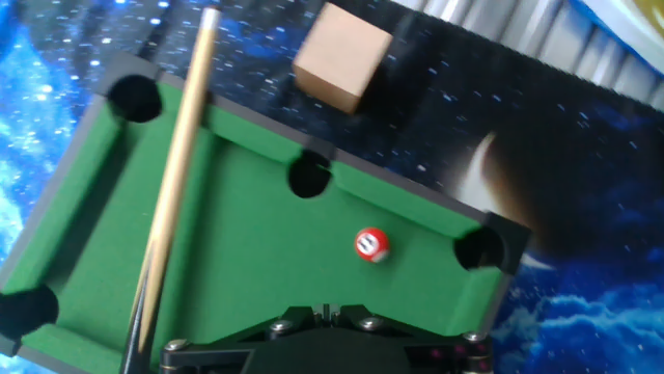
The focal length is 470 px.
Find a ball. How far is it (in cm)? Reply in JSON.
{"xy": [371, 244], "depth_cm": 33.9}
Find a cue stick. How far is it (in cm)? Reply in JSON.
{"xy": [169, 201], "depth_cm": 33.1}
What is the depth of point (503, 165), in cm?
43.0
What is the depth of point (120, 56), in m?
0.348
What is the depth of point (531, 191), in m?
0.429
